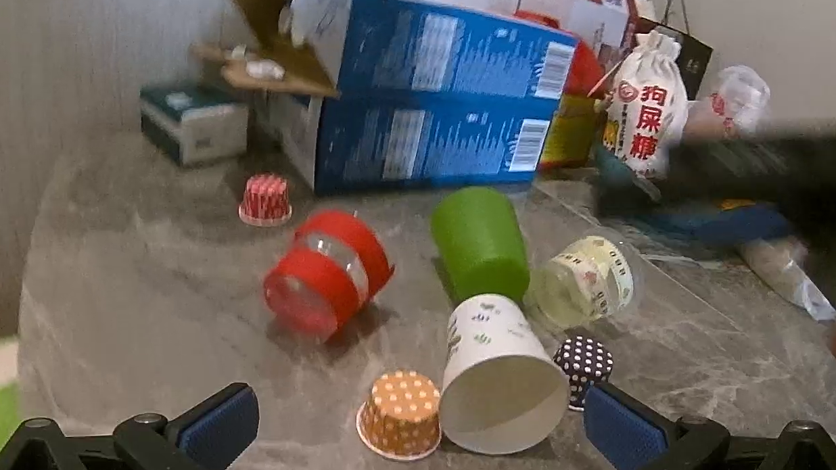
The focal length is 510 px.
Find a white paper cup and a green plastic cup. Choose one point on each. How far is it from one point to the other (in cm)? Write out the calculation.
White paper cup: pixel (504, 391), depth ≈ 25.2 cm
Green plastic cup: pixel (474, 224), depth ≈ 37.9 cm
Difference across the image ≈ 9.7 cm
Depth difference = 37.9 - 25.2 = 12.7 cm
Total distance = sqrt(difference across the image^2 + depth difference^2) = sqrt(9.7^2 + 12.7^2) = 16.0 cm
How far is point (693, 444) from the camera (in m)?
0.08
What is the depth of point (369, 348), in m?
0.33
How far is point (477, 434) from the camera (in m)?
0.26
